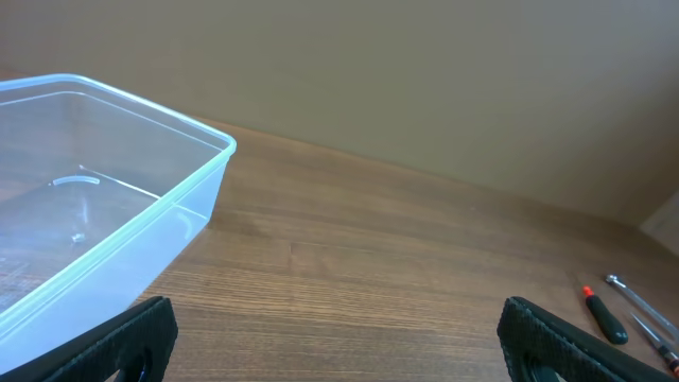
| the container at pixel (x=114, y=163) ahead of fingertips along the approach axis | 10.6 in |
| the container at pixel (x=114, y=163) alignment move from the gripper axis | Left 9.4 in, down 2.4 in |
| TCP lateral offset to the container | Left 9.4 in |
